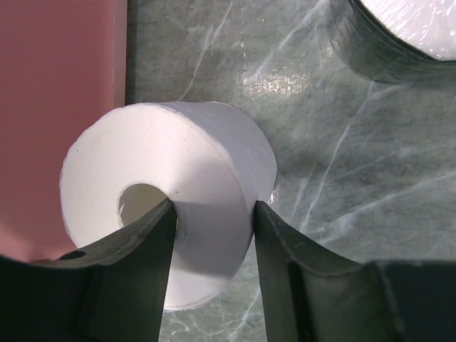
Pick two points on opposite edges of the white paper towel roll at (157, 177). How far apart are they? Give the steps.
True span ~ 9.7 cm
Edges: (88, 128), (249, 243)
Span in pixels = sqrt((249 - 88)**2 + (243 - 128)**2) = 198 px
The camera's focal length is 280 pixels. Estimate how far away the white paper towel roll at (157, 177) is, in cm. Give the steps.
Distance from the camera = focal length * true span / span in pixels = 280 * 9.7 / 198 = 13.7 cm
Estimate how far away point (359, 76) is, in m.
0.190
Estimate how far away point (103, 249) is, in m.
0.082
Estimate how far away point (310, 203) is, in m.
0.220
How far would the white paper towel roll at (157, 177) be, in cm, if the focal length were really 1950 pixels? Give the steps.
Distance from the camera = focal length * true span / span in pixels = 1950 * 9.7 / 198 = 95.5 cm
